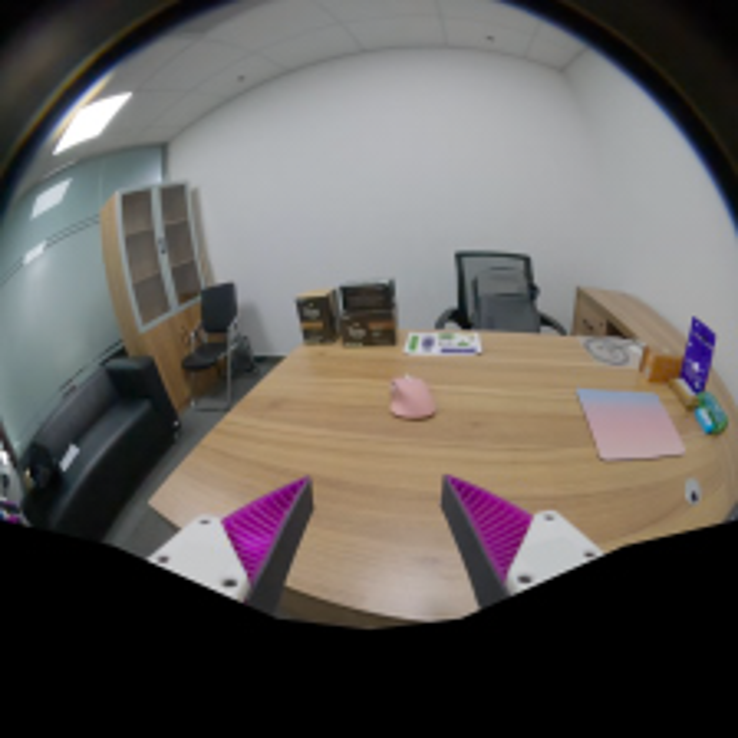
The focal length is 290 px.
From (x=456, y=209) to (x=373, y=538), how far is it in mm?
1854

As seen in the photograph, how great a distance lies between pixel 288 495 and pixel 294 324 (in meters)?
2.302

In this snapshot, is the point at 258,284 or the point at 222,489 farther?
the point at 258,284

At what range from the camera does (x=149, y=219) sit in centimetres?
147.8

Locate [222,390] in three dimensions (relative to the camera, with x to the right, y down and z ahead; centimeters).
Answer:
(-126.1, 18.9, 224.4)

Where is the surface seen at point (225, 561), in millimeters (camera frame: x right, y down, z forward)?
(-46, 62, 67)

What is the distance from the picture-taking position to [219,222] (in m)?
2.005

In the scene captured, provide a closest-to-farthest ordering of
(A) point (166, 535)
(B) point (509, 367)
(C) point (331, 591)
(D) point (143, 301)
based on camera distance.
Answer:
(C) point (331, 591) → (B) point (509, 367) → (A) point (166, 535) → (D) point (143, 301)

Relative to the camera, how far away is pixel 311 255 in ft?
6.516

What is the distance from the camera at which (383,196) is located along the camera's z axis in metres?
1.655

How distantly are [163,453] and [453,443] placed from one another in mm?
1922

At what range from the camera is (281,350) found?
2.489 metres

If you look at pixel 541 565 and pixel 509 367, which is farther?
pixel 509 367

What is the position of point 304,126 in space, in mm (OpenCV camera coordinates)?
(-467, -1740, 1471)

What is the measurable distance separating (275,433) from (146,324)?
190.9 centimetres

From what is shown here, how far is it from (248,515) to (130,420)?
69.47 inches

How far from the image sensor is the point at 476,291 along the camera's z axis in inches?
50.61

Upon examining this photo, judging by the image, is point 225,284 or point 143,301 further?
point 225,284

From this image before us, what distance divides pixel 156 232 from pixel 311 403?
214.1cm

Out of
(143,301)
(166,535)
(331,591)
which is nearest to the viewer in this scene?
(331,591)

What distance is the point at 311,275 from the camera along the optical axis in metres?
2.066

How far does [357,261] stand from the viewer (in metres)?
1.934

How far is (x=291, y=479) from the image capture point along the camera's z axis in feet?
1.303
